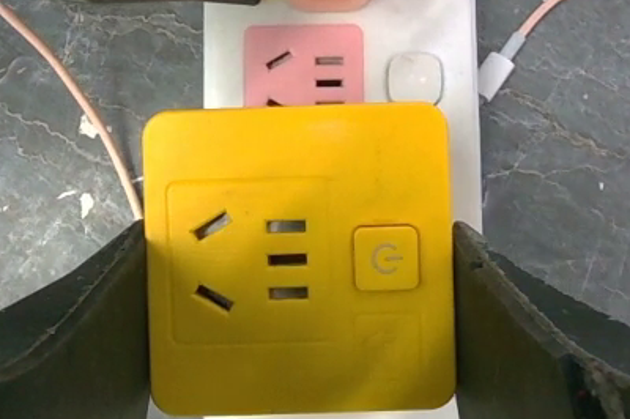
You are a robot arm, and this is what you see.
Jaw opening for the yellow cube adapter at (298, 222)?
5.6 centimetres.
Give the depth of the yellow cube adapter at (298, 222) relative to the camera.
12.6 centimetres.
